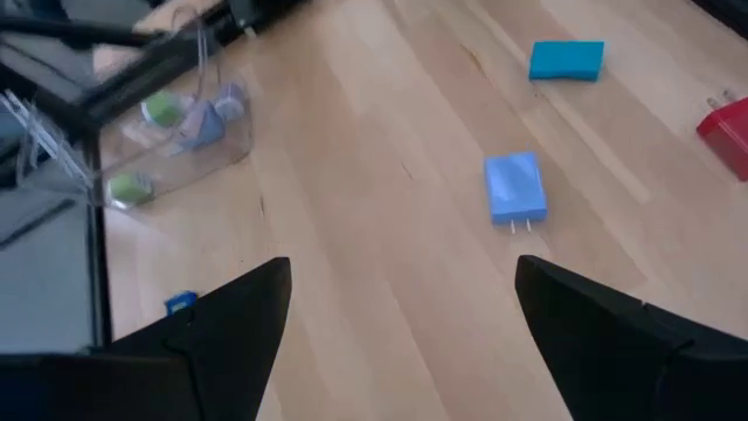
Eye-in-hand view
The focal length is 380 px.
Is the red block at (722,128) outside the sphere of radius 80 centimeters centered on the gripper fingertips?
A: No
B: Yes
A
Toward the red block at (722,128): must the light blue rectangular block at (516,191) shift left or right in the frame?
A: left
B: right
B
